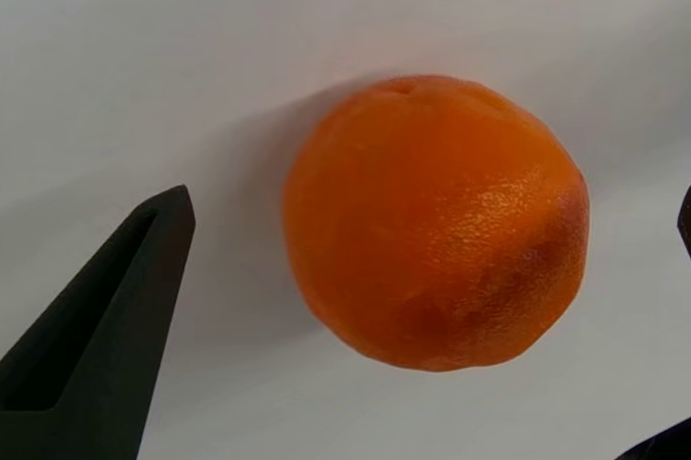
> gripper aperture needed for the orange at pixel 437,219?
roughly 7.2 cm
